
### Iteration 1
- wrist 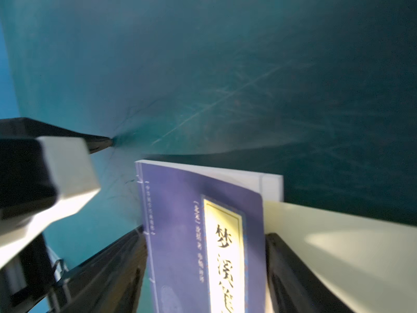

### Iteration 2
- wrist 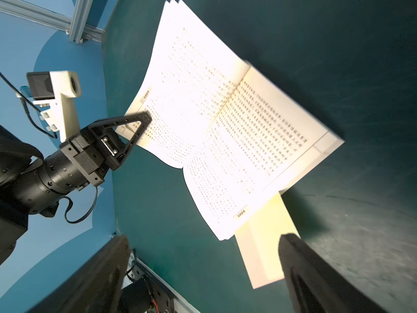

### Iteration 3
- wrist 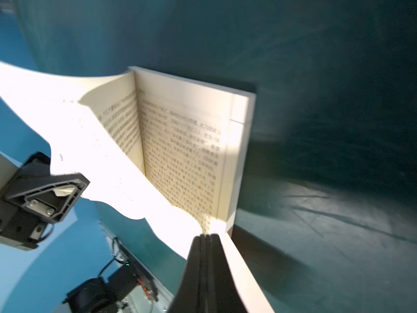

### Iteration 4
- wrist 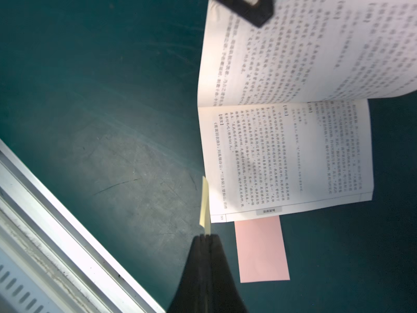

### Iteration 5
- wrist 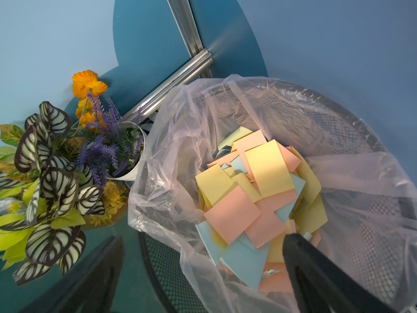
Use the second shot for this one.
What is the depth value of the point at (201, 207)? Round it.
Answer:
Approx. 27 cm
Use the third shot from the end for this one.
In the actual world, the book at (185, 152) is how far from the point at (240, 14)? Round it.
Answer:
Approx. 10 cm
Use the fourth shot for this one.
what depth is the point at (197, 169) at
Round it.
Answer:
Approx. 21 cm
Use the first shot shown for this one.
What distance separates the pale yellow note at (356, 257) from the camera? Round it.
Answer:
Approx. 9 cm
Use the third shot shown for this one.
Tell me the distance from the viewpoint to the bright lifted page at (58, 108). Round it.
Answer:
Approx. 11 cm
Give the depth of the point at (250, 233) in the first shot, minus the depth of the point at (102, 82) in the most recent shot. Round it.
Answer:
-26 cm
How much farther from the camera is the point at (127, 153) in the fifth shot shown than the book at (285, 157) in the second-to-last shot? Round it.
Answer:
15 cm
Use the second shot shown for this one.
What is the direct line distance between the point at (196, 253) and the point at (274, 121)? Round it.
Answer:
Approx. 23 cm
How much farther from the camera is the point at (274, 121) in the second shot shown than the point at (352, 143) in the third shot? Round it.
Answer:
11 cm
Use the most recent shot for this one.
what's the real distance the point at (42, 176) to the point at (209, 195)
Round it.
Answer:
Approx. 24 cm
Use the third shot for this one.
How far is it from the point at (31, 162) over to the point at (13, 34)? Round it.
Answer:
Approx. 60 cm
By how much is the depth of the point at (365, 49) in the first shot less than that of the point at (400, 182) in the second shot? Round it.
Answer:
6 cm
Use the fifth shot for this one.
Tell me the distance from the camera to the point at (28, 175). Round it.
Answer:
Approx. 25 cm
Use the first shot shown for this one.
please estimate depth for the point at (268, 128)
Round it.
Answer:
Approx. 10 cm
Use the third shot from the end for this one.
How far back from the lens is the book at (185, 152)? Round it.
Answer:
Approx. 15 cm
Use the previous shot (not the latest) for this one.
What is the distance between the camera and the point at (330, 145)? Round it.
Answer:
Approx. 21 cm
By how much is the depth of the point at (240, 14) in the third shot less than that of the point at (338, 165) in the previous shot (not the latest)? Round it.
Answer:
12 cm
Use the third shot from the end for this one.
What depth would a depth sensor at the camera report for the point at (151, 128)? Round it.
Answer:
Approx. 17 cm
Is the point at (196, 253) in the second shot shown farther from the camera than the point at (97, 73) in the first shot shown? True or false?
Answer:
True
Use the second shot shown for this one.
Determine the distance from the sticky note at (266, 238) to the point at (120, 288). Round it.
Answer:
Approx. 15 cm
